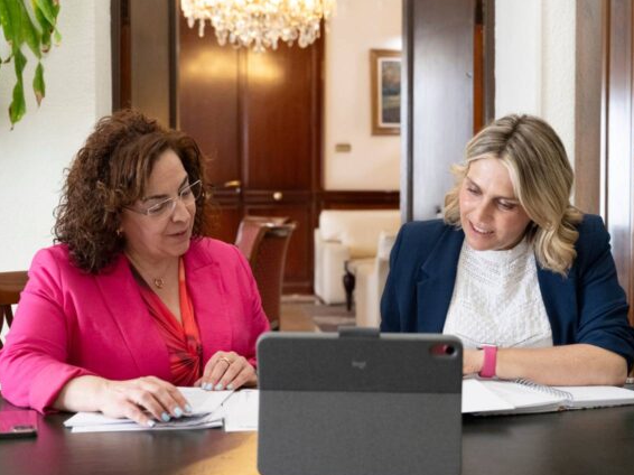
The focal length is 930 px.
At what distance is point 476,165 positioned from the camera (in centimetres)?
212

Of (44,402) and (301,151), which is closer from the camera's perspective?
(44,402)

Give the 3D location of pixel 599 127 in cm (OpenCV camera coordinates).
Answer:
(107, -42, 351)

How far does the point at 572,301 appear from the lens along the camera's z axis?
2.13 m

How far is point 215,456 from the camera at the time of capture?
1365 mm

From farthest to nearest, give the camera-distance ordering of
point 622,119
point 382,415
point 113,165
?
point 622,119 > point 113,165 > point 382,415

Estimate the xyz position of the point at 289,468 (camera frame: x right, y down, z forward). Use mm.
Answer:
(-36, 303, 1218)

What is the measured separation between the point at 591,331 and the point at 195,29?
7.87 metres

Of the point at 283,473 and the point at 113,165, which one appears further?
the point at 113,165

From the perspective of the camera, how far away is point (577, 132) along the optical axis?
3717 mm

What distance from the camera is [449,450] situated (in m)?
1.21

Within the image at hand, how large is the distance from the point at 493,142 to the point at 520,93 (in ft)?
5.89

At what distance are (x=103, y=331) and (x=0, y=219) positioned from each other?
172cm

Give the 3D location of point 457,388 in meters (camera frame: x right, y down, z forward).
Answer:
(0.18, 0.20, 1.21)

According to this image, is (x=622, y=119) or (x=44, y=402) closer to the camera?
(x=44, y=402)

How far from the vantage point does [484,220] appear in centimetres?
209

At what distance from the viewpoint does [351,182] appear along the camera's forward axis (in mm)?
9615

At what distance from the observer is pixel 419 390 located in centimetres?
120

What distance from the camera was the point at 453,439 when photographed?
1.21 m

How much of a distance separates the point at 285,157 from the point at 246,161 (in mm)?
396

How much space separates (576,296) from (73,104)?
6.81 ft

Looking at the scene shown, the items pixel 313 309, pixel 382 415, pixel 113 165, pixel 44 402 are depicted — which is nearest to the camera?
pixel 382 415

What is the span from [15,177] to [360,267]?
4.52 meters
